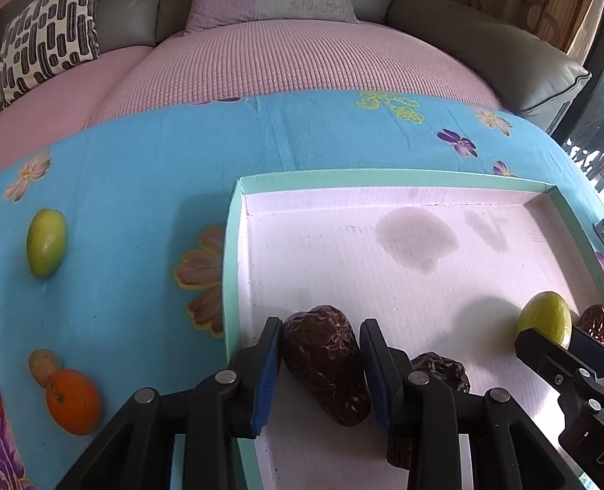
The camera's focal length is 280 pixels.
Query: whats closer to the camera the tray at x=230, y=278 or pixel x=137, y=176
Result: the tray at x=230, y=278
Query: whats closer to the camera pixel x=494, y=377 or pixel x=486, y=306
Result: pixel x=494, y=377
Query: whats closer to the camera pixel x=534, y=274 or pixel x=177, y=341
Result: pixel x=177, y=341
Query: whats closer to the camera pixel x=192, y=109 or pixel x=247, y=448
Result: pixel x=247, y=448
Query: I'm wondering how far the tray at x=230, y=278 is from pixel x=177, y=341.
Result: 49mm
